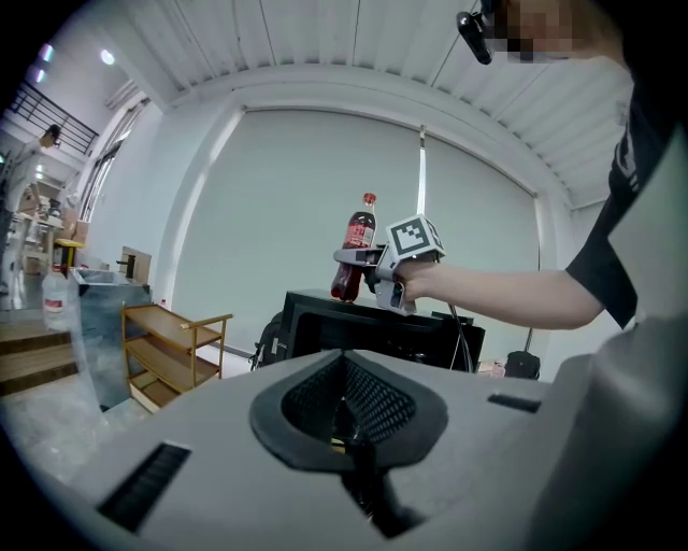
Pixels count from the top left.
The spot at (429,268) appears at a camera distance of 24.6 centimetres.
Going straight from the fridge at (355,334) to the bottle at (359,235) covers 40.9 centimetres.
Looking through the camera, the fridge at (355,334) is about 60.0 centimetres away.
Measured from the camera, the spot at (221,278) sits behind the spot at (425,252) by 78.5 centimetres.
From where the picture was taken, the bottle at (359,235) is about 33.9 centimetres away.
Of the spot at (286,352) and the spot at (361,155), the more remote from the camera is the spot at (361,155).
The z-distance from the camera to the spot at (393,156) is 116.2 centimetres.
